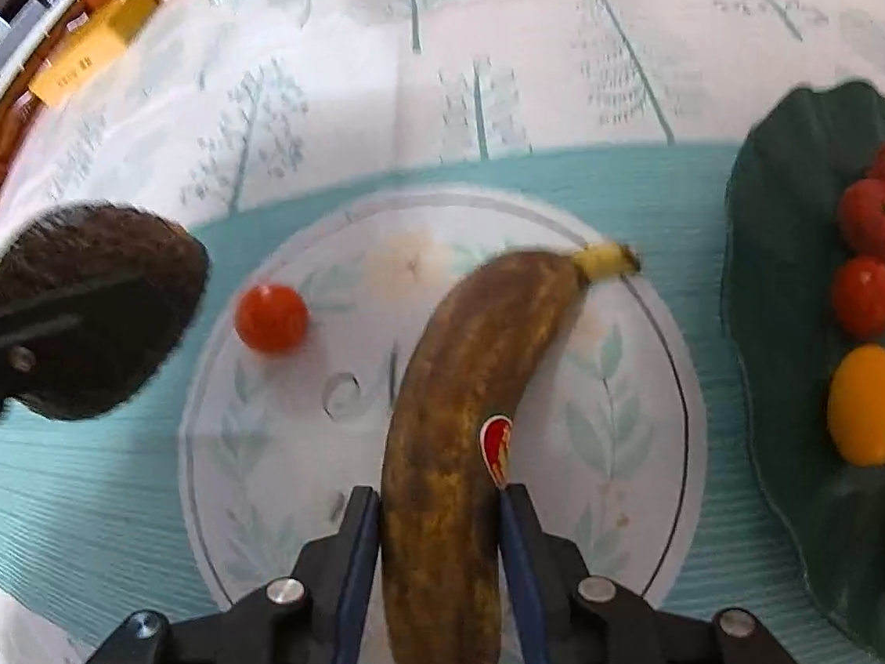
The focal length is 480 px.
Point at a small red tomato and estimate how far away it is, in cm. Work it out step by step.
Position in the image: (272, 316)
Edge pixels: (265, 355), (278, 283)
Size in the image = sqrt((278 - 265)**2 + (355 - 283)**2) = 73 px
Physical size ~ 2.7 cm
Distance = focal length * physical size / size in the image = 480 * 2.7 / 73 = 17.8 cm
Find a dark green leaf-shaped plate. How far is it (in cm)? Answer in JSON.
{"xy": [789, 211], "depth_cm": 12.7}
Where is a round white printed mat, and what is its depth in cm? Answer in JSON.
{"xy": [296, 462], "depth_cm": 17.1}
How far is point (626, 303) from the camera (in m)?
0.154
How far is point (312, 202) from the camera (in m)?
0.202
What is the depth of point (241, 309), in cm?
16.9
